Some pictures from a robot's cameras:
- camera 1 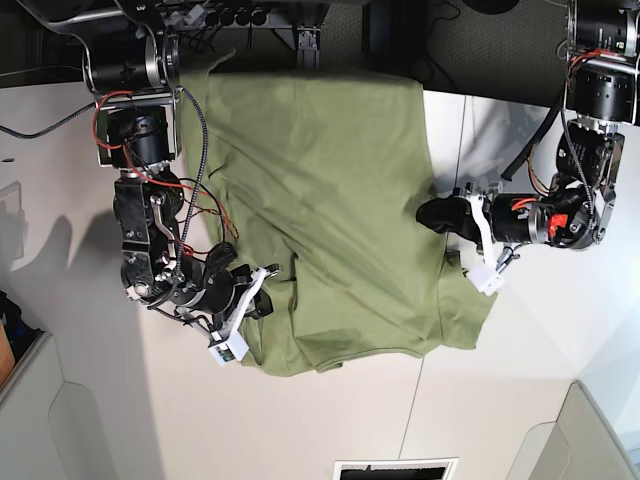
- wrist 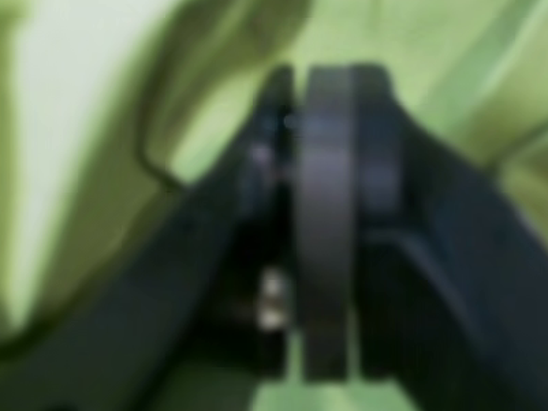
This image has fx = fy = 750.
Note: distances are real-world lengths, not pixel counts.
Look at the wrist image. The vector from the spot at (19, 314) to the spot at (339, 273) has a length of 98 millimetres.
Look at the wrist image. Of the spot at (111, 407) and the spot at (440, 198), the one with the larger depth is the spot at (440, 198).
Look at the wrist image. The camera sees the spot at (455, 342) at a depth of 73 millimetres.
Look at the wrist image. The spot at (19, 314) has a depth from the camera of 168 millimetres.
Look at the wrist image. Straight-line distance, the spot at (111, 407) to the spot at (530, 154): 104 millimetres.
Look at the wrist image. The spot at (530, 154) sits 141 millimetres from the camera.
